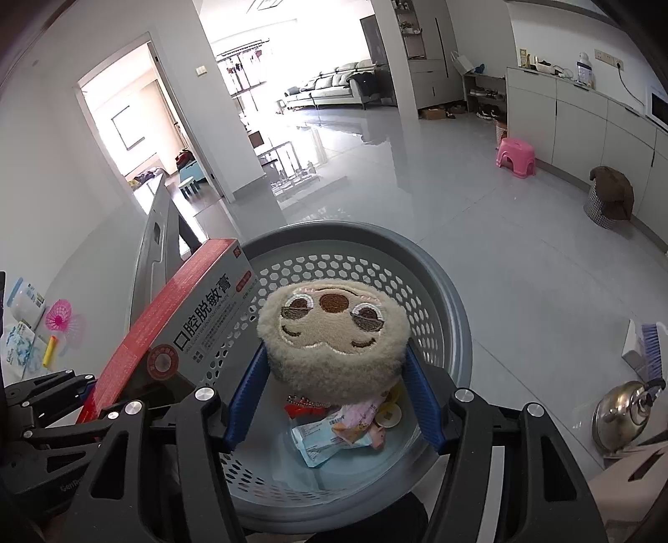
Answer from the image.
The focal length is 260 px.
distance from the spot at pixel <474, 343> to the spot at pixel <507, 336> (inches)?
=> 5.4 in
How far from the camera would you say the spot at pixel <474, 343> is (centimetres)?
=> 81.4 cm
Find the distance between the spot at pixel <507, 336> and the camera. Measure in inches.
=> 30.9 in
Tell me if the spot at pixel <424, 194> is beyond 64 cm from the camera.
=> yes
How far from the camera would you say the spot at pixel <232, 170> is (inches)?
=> 80.8 in
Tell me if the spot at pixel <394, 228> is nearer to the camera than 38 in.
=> no
